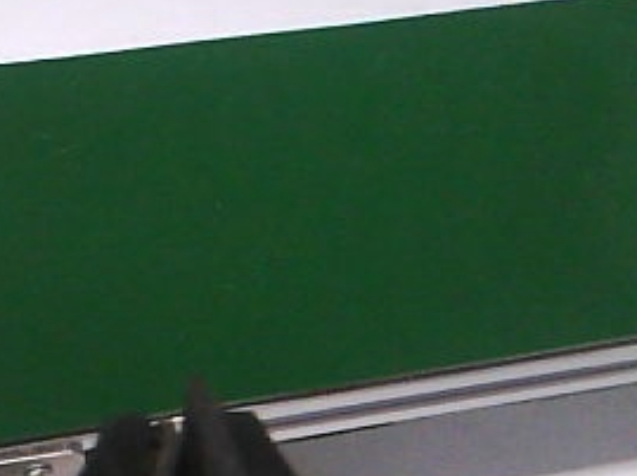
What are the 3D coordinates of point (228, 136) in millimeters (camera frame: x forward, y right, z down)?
(378, -29, -33)

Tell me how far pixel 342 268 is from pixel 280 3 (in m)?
0.226

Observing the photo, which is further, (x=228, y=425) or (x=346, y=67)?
(x=346, y=67)

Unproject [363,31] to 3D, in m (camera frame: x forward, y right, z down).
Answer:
(0.419, 0.016, -0.074)

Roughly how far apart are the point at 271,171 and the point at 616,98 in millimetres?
125

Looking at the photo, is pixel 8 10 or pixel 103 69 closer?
pixel 103 69

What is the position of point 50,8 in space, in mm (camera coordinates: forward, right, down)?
(517, -121, -105)

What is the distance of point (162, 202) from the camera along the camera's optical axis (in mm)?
356

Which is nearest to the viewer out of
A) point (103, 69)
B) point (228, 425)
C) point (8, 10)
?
point (228, 425)

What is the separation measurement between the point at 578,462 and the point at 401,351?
0.319 ft

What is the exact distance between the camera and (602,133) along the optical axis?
39.8cm

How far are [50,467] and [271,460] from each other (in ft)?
0.676

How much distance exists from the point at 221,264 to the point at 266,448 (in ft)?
0.763

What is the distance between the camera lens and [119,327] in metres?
0.323

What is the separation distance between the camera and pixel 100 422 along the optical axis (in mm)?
304

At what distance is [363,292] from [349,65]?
0.330 ft

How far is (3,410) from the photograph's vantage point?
0.301m

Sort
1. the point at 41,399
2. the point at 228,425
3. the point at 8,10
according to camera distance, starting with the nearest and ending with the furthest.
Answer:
the point at 228,425 → the point at 41,399 → the point at 8,10

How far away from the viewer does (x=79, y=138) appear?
370 mm

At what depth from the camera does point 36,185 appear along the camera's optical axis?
1.163 feet

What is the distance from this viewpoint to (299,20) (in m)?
0.532

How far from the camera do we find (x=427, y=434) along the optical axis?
38.9 cm
